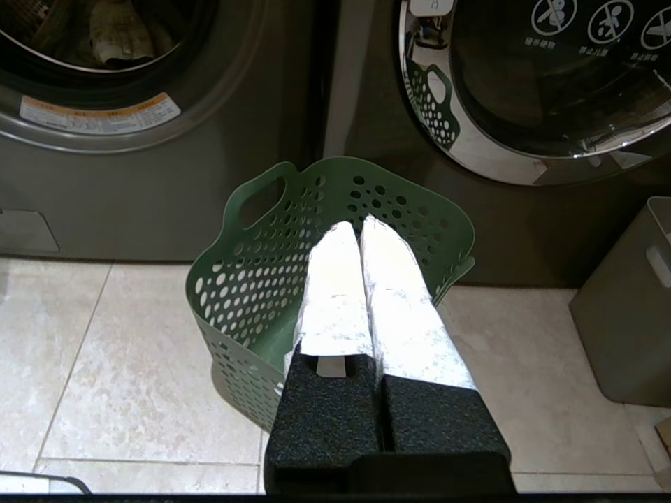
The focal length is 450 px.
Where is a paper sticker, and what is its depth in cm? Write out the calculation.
Position in the image: (119, 121)
Edge pixels: (21, 116), (180, 112)
Size in pixels = sqrt((180 - 21)^2 + (116 - 112)^2) = 159 px
True size: about 24.4 cm
Depth = focal length * true size / size in pixels = 450 * 24.4 / 159 = 69.1 cm
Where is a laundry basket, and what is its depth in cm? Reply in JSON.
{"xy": [249, 271], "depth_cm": 68.8}
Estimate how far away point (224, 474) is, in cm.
68.7
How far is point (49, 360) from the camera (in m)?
0.78
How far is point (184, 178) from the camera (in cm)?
76.9
